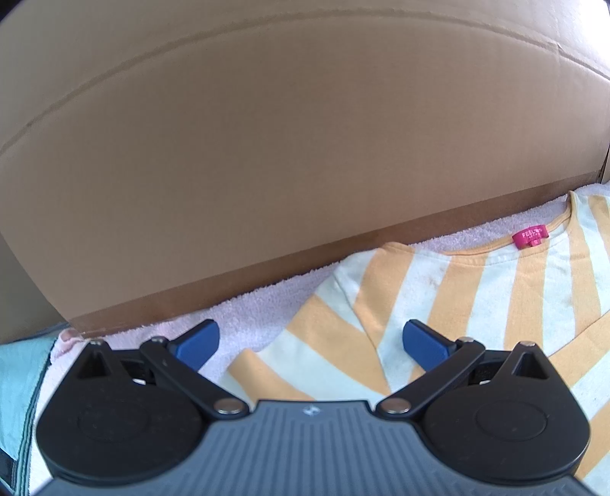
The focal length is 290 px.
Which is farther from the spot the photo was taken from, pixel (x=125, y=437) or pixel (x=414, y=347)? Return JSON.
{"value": "pixel (x=414, y=347)"}
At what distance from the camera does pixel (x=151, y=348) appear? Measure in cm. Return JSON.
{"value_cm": 8.5}
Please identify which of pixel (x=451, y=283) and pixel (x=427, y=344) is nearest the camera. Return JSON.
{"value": "pixel (x=427, y=344)"}
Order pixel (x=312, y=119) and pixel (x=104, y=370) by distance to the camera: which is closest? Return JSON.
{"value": "pixel (x=104, y=370)"}
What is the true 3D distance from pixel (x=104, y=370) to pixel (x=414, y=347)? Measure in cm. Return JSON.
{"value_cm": 13.4}
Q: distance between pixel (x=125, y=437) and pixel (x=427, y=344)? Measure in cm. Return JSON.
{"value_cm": 11.8}
